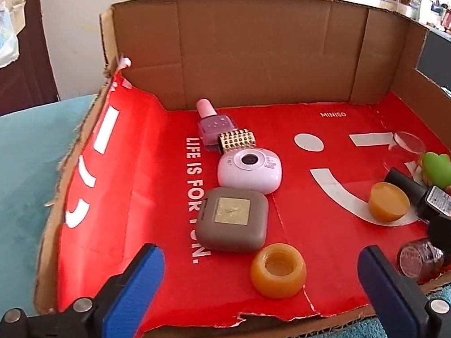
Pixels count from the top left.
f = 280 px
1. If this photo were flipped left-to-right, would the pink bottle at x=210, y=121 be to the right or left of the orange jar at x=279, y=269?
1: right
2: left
1: right
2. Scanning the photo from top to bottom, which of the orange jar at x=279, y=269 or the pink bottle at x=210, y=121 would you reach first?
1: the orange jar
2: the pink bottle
2: the pink bottle
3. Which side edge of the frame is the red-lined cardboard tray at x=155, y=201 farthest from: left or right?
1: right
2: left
1: right
